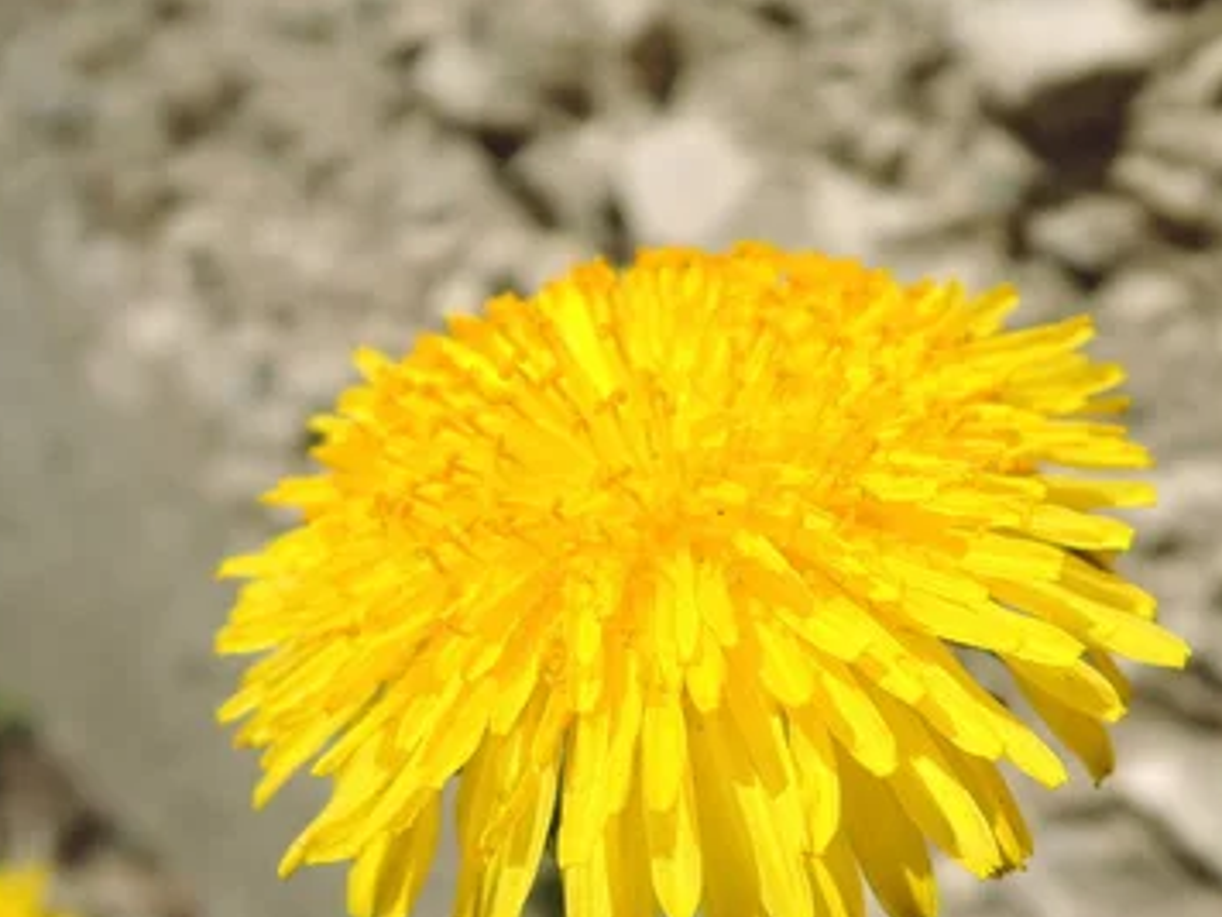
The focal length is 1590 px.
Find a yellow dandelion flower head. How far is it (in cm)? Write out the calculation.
Position in the image: (698, 602)
Endpoints: (224, 712), (1151, 499)
Size in the image = √((1151 − 224)² + (712 − 499)²) = 951 px
Real size ≈ 4.7 cm
Distance from the camera = focal length × real size / size in the image = 1590 × 4.7 / 951 = 7.9 cm
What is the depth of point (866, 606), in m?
0.076
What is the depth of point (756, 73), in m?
0.145
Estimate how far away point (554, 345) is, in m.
0.087
